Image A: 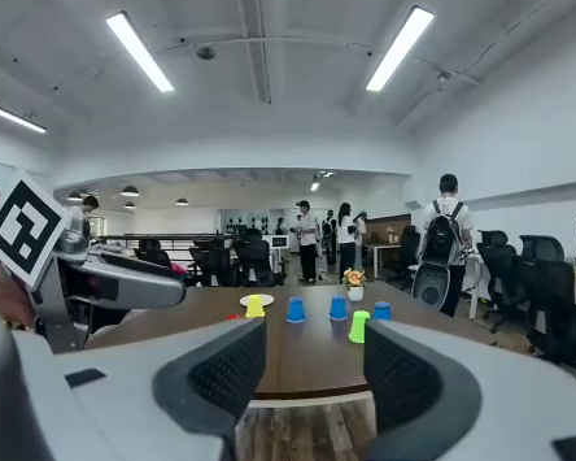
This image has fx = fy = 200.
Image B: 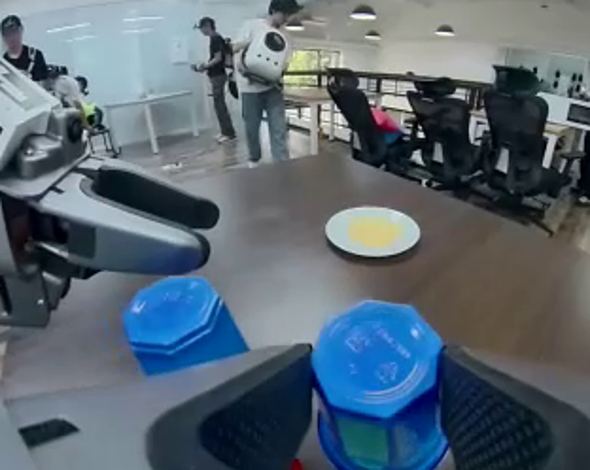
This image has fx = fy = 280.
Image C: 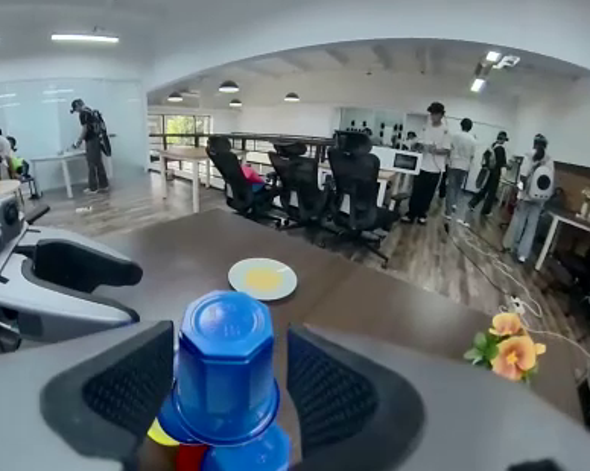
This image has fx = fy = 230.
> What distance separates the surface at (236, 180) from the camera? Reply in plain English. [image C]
The depth is 2.0 m.
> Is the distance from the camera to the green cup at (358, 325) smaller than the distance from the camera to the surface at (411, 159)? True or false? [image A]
True.
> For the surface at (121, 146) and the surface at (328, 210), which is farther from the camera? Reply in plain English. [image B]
Farther: the surface at (121, 146)
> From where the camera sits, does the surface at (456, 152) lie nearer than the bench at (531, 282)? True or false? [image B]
False.
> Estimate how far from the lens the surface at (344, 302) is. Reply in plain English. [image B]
0.3 m, roughly.
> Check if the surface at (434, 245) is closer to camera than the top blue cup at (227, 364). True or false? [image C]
False.
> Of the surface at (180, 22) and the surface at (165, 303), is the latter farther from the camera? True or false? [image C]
False.
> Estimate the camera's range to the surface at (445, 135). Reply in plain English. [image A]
Maybe 2.2 m.
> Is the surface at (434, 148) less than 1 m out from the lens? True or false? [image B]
False.
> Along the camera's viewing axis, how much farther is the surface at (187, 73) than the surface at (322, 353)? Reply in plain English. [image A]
The surface at (187, 73) is farther by 2.0 m.
